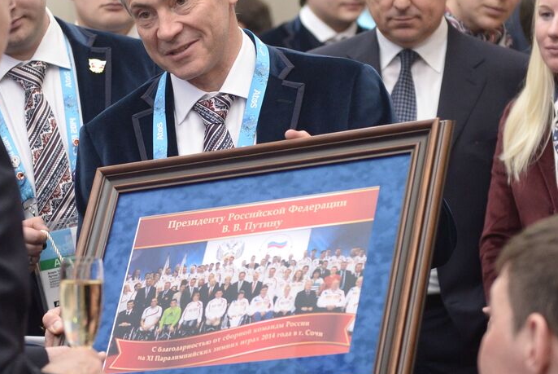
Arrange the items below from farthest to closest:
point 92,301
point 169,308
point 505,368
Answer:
1. point 169,308
2. point 92,301
3. point 505,368

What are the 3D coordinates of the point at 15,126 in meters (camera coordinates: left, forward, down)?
(0.69, 3.39, -0.16)

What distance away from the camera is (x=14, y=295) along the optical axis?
1923mm

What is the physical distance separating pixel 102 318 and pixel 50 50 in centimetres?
107

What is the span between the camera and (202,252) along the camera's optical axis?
2.65m

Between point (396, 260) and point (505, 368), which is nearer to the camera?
point (505, 368)

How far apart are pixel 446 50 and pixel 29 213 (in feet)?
4.75

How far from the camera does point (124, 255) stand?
2735mm

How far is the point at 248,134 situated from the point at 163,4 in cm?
36

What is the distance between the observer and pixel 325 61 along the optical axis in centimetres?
303

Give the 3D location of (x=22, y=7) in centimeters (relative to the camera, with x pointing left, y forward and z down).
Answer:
(67, 341, -47)

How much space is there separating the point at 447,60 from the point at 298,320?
1745 mm

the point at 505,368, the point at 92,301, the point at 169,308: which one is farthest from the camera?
the point at 169,308

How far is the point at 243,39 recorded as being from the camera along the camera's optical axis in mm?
3065

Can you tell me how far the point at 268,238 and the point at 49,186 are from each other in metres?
0.93

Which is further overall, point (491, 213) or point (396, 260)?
point (491, 213)

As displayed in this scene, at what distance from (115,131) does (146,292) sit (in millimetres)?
525

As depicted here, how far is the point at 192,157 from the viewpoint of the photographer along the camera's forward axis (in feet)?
9.08

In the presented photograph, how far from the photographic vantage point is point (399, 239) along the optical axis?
8.11 feet

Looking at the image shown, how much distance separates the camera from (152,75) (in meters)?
3.63

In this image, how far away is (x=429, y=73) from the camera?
4036 mm

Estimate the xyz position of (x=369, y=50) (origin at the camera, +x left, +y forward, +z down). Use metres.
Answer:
(-0.29, 4.12, -0.43)

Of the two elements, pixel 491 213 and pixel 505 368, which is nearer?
pixel 505 368
